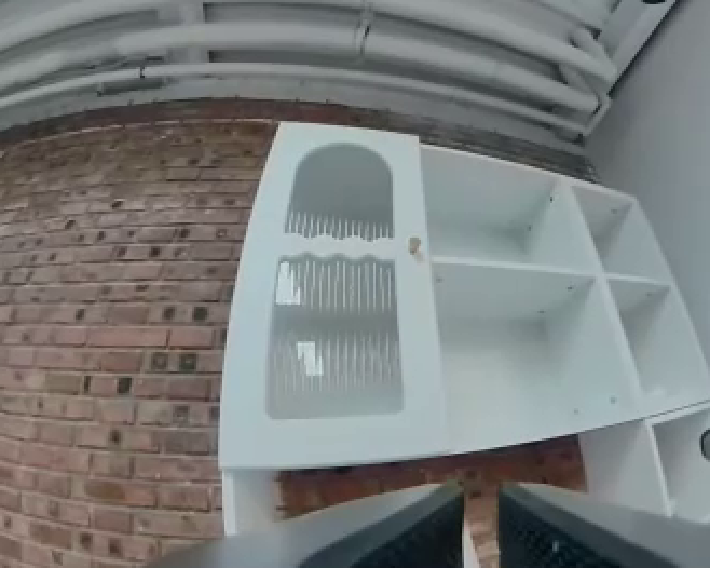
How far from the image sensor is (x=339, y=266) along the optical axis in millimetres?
545

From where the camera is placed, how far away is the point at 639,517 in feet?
0.160

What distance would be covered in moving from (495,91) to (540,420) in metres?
1.353

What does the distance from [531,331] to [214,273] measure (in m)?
0.869

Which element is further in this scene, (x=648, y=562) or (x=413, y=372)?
(x=413, y=372)

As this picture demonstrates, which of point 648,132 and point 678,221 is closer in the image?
point 678,221

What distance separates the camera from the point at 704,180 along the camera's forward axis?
74.8cm

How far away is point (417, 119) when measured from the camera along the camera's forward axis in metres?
1.389

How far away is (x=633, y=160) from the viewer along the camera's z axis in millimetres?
1122

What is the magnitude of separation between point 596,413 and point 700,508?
0.434 metres

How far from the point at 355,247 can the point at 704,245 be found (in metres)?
1.234

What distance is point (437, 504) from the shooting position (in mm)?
87

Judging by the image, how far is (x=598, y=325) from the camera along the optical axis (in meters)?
0.565

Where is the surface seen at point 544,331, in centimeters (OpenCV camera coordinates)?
(50.3, 12.4, 76.9)

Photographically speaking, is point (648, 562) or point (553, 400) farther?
point (553, 400)

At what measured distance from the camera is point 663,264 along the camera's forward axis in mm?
641

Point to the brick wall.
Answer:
(31,376)

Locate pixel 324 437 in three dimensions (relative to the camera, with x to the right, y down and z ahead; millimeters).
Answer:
(-47, 193, 407)

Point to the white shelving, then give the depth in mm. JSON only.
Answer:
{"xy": [523, 314], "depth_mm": 752}
